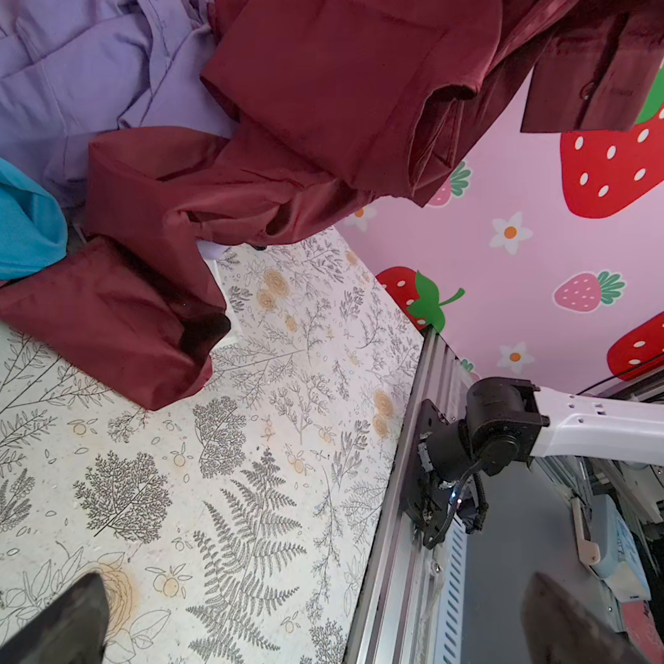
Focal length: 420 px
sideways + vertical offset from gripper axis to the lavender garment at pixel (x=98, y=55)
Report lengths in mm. The sideways and vertical offset from the gripper's axis to the lavender garment at pixel (x=98, y=55) is 155 mm left and 128 mm up.
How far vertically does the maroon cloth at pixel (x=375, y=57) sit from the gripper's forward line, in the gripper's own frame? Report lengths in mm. Jog 124 mm up.
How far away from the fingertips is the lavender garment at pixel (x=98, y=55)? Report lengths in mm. The fingertips are 361 mm from the lavender garment at pixel (x=98, y=55).
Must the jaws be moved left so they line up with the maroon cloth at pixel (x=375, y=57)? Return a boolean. False
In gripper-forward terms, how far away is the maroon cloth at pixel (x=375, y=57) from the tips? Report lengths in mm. Close to 274 mm.
